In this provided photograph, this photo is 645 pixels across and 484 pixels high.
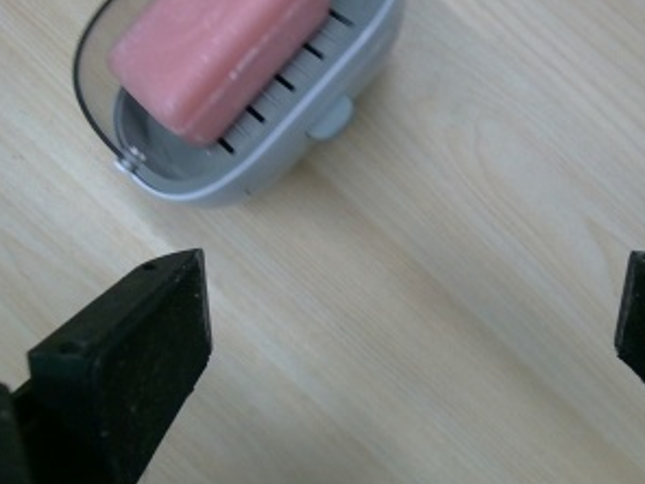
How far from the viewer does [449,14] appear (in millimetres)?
221

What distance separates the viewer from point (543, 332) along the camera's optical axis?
0.707ft

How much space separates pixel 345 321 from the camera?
0.740ft

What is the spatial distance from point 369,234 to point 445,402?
8.8cm

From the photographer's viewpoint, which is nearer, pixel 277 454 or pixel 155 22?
pixel 155 22

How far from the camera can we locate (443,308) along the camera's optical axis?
0.724 feet

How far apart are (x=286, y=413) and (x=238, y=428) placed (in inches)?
0.94

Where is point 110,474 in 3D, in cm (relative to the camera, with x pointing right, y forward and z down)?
(-2.8, 6.6, 3.1)

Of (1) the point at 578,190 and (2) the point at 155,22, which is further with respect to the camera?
(1) the point at 578,190

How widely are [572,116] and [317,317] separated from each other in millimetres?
155

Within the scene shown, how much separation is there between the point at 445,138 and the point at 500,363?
4.34 inches

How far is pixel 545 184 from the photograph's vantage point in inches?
8.52

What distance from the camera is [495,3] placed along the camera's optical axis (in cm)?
21.9

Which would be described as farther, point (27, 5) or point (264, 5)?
point (27, 5)

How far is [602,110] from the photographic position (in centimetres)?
21.4

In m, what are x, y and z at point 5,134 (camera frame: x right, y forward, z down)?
(-0.151, 0.243, -0.052)

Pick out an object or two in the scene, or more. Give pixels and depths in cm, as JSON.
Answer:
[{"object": "pink soap bar", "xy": [216, 46], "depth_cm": 16.9}, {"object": "grey slotted soap dish", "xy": [271, 160], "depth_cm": 16.9}]

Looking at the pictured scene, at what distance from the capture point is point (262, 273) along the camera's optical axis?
9.05 inches
